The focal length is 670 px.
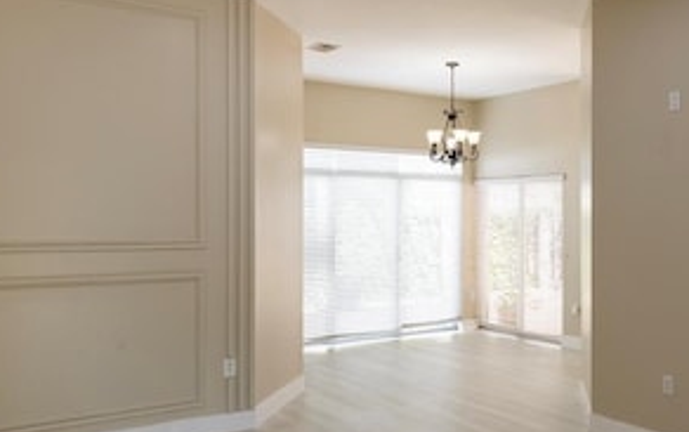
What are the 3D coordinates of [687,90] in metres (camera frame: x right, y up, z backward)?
(2.03, 0.73, -3.84)

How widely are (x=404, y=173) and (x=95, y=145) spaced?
14.9 ft

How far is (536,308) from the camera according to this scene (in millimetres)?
7811

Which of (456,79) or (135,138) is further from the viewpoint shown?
(456,79)

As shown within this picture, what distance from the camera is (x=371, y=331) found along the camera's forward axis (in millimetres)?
7937

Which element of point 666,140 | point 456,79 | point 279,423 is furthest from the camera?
point 456,79

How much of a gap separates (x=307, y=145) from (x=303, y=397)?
120 inches

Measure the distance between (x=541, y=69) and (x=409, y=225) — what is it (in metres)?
2.47

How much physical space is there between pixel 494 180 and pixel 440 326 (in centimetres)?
200

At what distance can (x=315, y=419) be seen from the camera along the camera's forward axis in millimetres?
4829

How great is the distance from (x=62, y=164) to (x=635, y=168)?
3532 millimetres

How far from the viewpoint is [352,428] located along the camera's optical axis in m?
4.57

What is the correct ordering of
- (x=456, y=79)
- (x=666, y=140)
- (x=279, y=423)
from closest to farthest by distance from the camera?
(x=666, y=140)
(x=279, y=423)
(x=456, y=79)

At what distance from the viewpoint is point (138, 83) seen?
4431 mm

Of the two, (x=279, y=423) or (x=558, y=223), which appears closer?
(x=279, y=423)

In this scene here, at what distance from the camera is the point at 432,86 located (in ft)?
25.7

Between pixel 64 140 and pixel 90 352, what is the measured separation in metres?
1.30

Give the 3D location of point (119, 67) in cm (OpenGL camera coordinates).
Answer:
(-139, 91, -437)

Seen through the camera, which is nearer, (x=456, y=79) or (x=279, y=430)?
(x=279, y=430)

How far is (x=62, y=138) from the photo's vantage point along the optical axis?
418 cm

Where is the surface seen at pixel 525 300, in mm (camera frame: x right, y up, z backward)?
(2226, -1049, -7988)

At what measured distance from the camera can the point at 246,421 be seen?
466 centimetres

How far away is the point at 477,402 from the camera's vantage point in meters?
5.15
